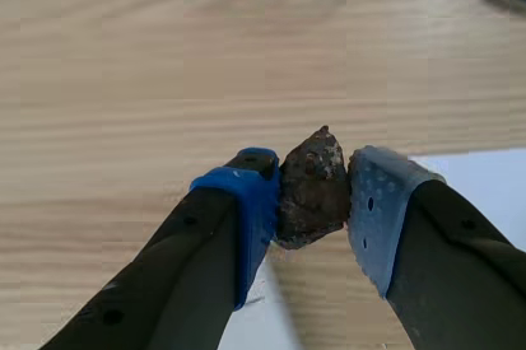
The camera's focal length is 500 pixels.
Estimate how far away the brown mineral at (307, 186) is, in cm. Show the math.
Real size ≈ 1.8 cm
Edges: (280, 185), (348, 190)
Size in pixels = √((348 − 280)² + (190 − 185)²) = 68 px
Distance from the camera = focal length × real size ÷ size in pixels = 500 × 1.8 ÷ 68 = 13.2 cm
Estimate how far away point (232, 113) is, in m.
0.205
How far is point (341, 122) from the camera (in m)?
0.200
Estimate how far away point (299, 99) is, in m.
0.202
